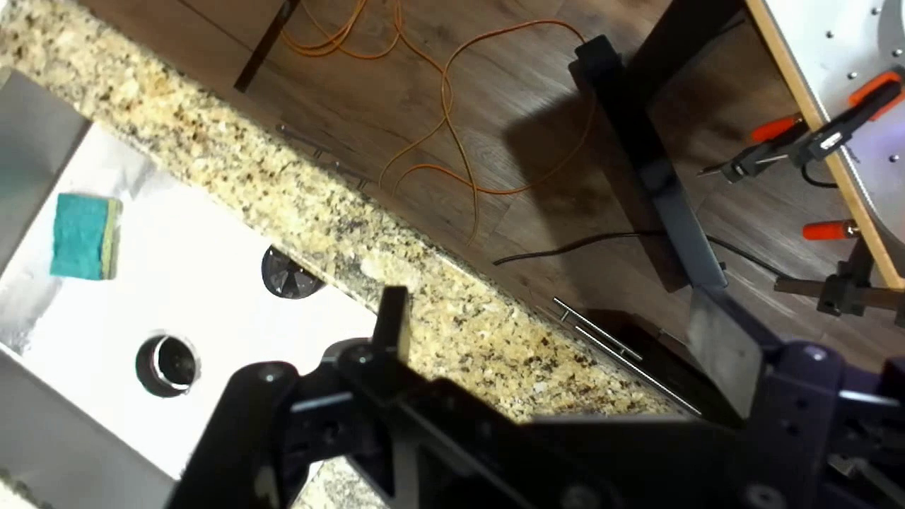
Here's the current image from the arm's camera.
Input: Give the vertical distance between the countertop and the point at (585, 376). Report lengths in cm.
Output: 0cm.
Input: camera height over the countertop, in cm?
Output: 50cm.
